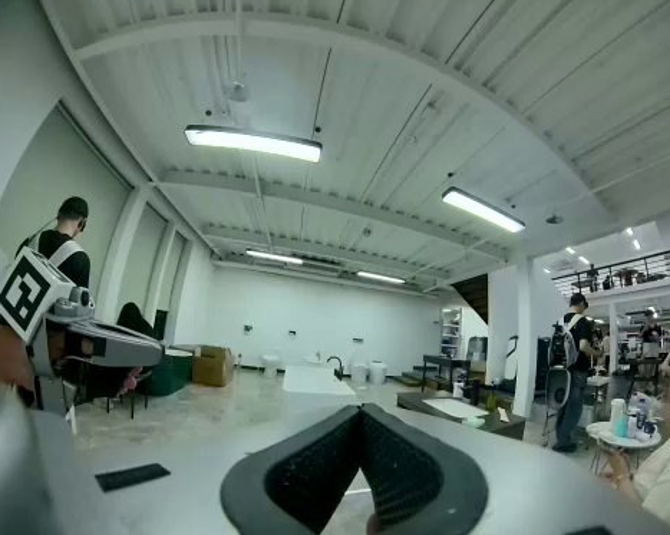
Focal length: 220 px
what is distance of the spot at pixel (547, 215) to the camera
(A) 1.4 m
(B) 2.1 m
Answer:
B
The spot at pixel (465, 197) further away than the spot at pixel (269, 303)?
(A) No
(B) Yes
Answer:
A
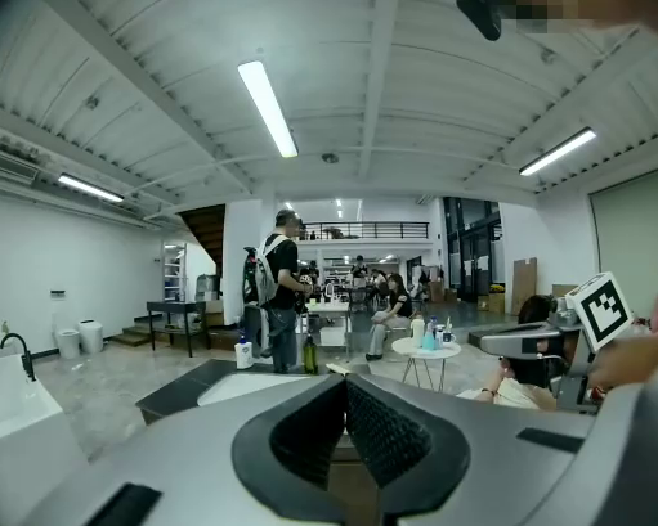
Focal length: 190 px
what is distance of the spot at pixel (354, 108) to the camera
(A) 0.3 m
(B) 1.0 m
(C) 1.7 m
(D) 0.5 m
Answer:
C
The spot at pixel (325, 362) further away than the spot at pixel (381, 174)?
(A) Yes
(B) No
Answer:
B
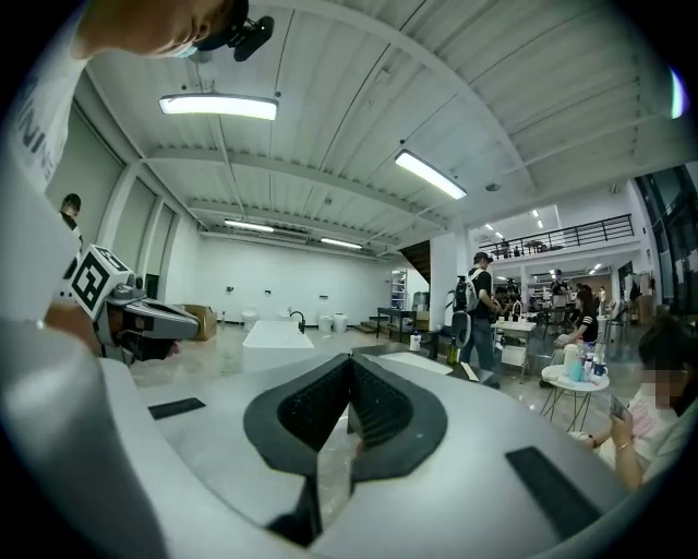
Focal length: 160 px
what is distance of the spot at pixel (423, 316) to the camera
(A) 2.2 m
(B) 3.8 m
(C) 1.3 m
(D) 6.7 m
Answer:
B
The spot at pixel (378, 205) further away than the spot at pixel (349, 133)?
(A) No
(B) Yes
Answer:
B
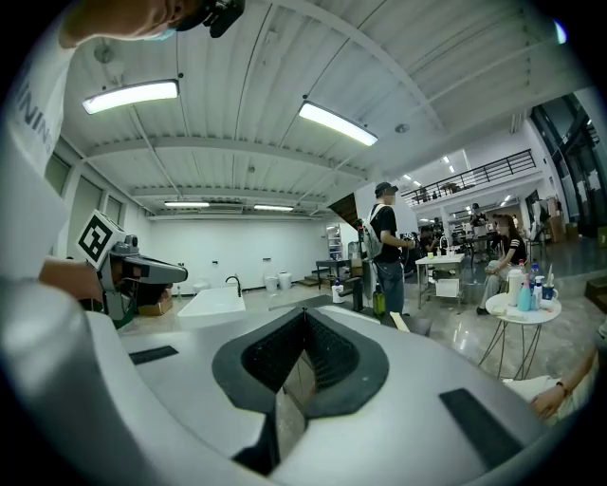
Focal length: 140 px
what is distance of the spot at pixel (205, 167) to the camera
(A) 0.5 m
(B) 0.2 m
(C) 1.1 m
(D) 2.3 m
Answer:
D
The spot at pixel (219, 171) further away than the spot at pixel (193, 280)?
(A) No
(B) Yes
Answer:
A
